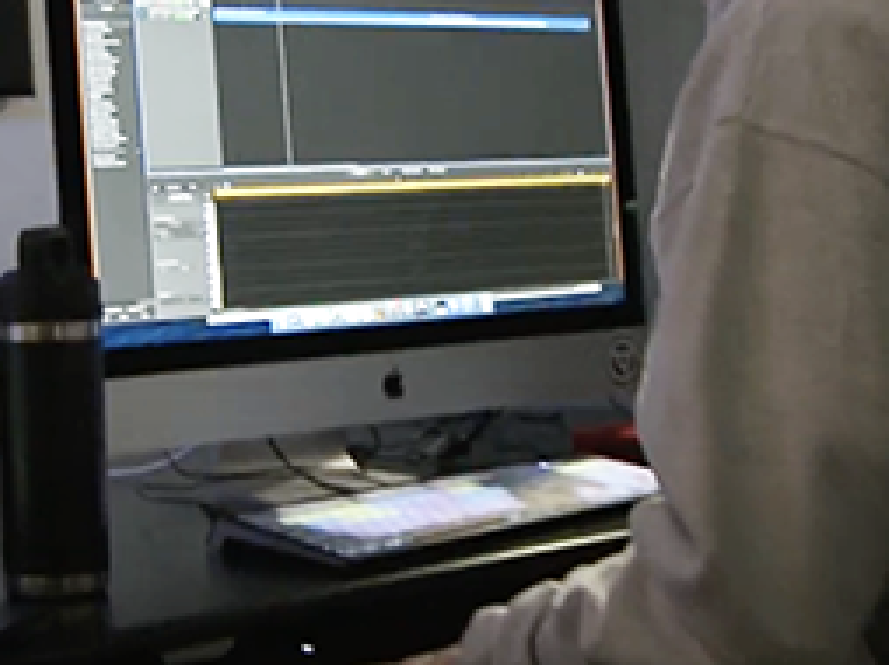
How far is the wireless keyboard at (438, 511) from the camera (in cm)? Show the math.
Opposite edges: (243, 542), (652, 470)
True size ≈ 31.1 cm
Size in pixels = √((652 − 243)² + (542 − 470)²) = 415 px
Focal length ≈ 1760 px
Distance from the camera = focal length × true size ÷ size in pixels = 1760 × 31.1 ÷ 415 = 131.9 cm
